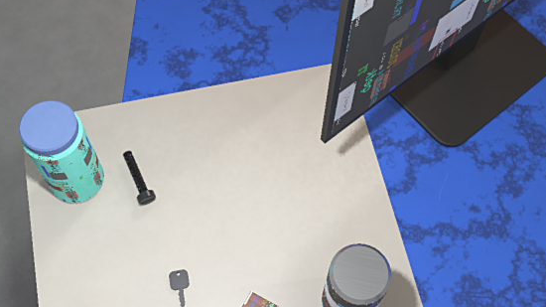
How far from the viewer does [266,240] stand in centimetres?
94.8

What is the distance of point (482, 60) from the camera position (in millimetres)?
1050

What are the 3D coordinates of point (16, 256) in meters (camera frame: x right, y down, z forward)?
(-0.563, 0.227, 1.708)

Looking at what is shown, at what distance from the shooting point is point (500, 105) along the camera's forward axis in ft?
3.35

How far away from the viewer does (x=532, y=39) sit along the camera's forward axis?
3.496 ft

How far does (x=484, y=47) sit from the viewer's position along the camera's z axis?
3.475 ft

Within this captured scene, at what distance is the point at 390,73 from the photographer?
33.58 inches

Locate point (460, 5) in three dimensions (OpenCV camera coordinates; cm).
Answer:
(20.6, -16.3, 84.1)

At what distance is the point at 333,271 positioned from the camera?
0.81 meters

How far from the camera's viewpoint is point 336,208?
0.97 meters

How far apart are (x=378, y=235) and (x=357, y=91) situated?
0.703 ft

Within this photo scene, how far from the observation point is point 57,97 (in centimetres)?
187.7

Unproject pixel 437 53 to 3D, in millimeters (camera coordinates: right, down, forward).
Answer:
(197, -120, 916)
